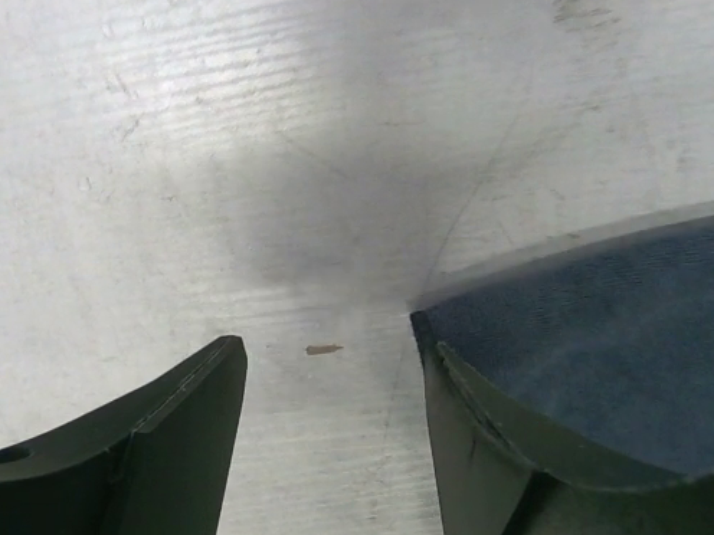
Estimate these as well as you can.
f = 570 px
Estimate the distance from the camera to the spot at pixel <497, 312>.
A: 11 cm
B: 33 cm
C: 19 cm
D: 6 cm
C
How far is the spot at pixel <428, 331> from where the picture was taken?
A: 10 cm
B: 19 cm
B
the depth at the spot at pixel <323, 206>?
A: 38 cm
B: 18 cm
B
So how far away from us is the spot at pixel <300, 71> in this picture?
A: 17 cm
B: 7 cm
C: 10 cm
A
